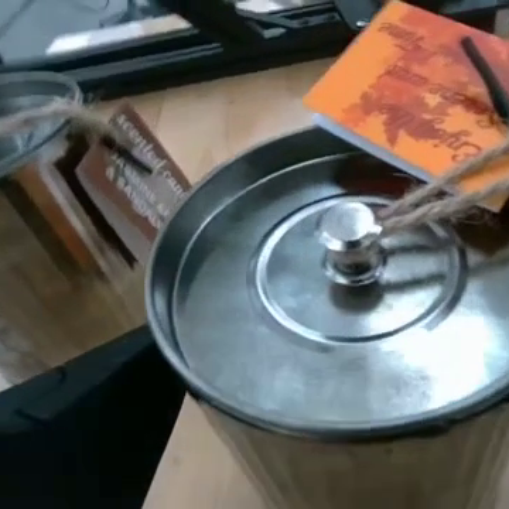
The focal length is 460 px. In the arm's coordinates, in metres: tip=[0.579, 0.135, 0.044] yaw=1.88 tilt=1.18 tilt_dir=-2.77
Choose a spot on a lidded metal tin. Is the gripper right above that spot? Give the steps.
Lidded metal tin: pixel (354, 311)
Going straight down, the gripper lands at: (367, 329)
Error right in the image ≈ -0.001 m
Error up in the image ≈ -0.013 m (as if seen from straight overhead; perspective puts the point's pixel above the landing spot)
Image right, in the arm's axes = (cos(yaw), sin(yaw)) = (cos(1.88), sin(1.88)) = (-0.304, 0.953)
Image up, in the arm's axes = (-sin(yaw), cos(yaw)) = (-0.953, -0.304)
Move = error right * image right + error up * image up = -0.001 * (-0.304, 0.953) + (-0.013) * (-0.953, -0.304) = (0.013, 0.003) m
New position = tip + move = (0.579, 0.135) + (0.013, 0.003) = (0.592, 0.138) m
Length of the move = sqrt(0.013^2 + 0.003^2) = 0.013 m
Lined up (within 0.02 m)? 0.013 < 0.02, so yes
